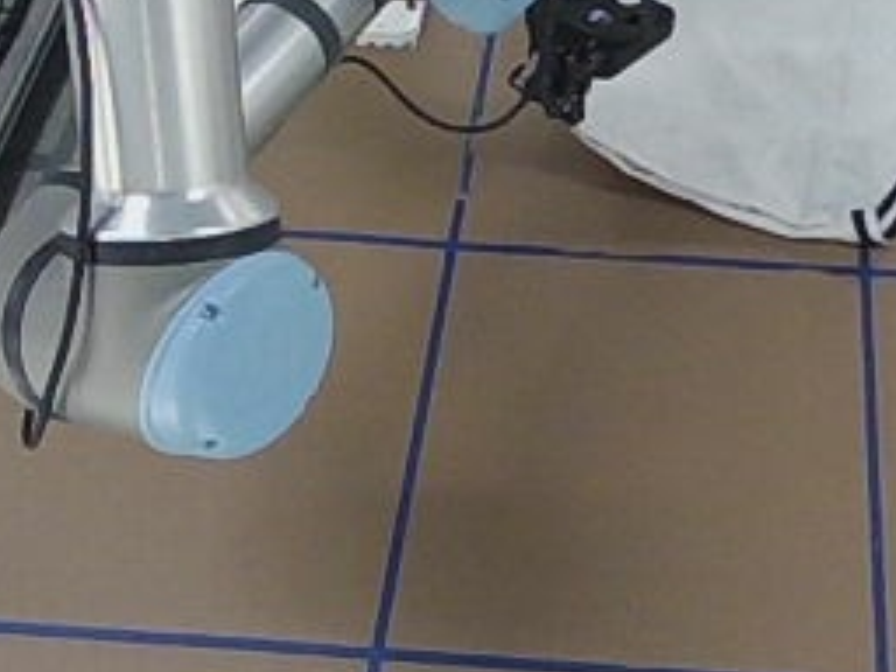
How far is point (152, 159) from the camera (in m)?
0.664
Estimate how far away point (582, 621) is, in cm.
103.7
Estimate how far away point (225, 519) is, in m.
1.089
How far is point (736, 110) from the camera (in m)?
1.337
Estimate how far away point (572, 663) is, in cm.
101.9
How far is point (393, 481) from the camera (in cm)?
111.1
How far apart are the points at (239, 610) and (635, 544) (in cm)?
32.5
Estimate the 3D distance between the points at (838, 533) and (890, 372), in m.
0.171
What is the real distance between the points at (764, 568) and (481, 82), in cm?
61.4
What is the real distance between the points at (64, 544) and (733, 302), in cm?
61.9
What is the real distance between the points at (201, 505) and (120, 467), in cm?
8.5
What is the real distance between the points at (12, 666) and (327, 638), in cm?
24.6
